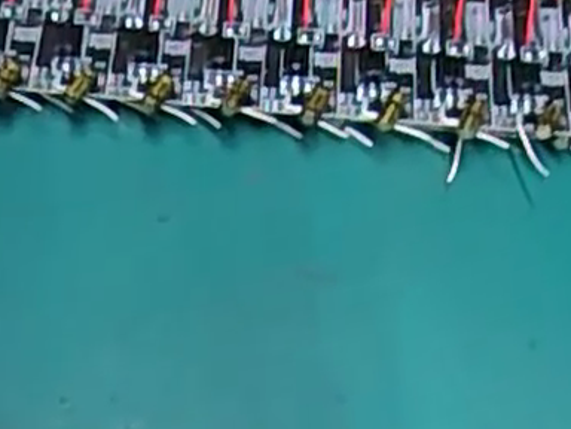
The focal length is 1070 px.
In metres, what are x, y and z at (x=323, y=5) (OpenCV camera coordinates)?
(0.008, -0.045, 0.230)

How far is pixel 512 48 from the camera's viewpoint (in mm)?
229

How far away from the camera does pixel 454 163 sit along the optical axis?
22.0cm

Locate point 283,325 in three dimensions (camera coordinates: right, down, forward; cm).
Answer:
(0.0, 2.1, 20.5)

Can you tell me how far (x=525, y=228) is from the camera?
215 millimetres

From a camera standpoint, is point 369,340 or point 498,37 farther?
point 498,37

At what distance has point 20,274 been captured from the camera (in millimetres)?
201

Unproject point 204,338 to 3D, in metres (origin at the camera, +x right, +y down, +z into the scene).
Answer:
(-0.015, 0.023, 0.201)

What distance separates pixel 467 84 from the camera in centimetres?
22.3

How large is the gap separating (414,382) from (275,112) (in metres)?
0.060

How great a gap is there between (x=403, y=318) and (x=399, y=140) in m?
0.038

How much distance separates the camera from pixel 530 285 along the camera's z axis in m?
0.209

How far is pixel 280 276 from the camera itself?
208 mm

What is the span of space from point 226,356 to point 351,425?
26mm

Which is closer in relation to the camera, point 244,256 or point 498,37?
point 244,256

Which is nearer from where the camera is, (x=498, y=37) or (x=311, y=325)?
(x=311, y=325)

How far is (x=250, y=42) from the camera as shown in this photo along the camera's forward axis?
8.81 inches

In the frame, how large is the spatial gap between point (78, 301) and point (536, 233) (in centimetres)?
9.0

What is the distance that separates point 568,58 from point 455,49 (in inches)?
0.95

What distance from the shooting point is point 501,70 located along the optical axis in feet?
0.741
